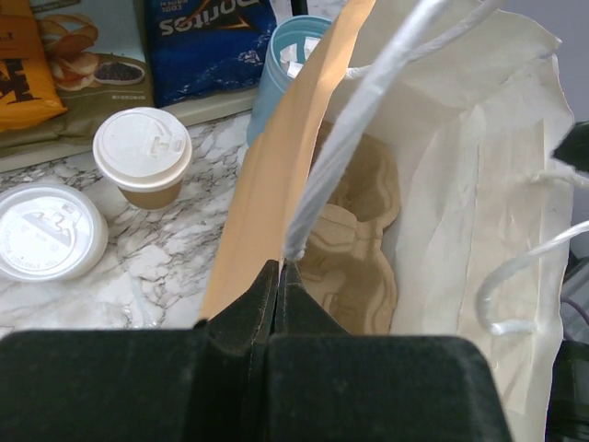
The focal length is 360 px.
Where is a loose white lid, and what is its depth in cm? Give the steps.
Position in the image: (46, 230)
Endpoints: (54, 184), (54, 280)
Span in pixels = 280 - 184 = 96 px
True span: about 9.0 cm
Distance = focal length * true span / span in pixels = 360 * 9.0 / 96 = 33.8 cm
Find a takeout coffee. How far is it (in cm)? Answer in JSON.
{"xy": [143, 157], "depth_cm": 33.2}
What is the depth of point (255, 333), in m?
0.078
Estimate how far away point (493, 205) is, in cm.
21.3
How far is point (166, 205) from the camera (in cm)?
40.8
